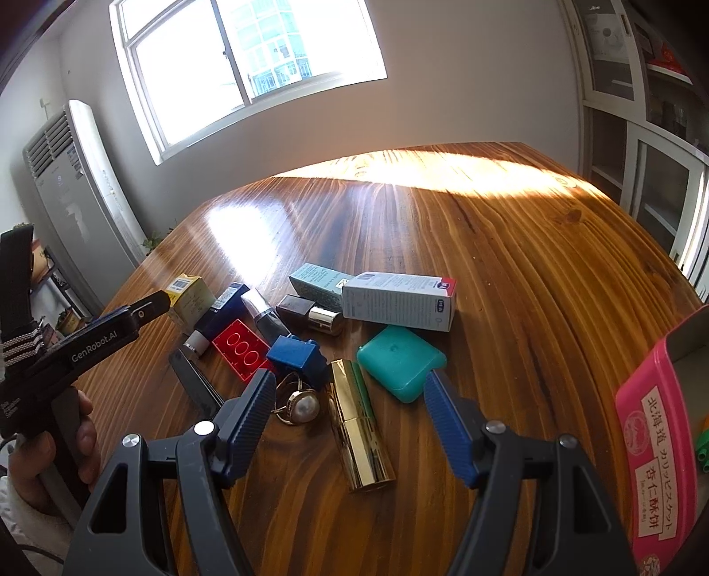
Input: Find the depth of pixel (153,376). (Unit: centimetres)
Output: 23 cm.
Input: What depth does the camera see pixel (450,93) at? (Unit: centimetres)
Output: 83 cm.
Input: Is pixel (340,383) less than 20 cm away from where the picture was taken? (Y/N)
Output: Y.
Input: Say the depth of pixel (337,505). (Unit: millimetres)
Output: 119 mm.
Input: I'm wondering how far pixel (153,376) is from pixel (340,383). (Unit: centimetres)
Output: 22 cm.
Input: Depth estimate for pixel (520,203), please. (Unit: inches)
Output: 12 in.
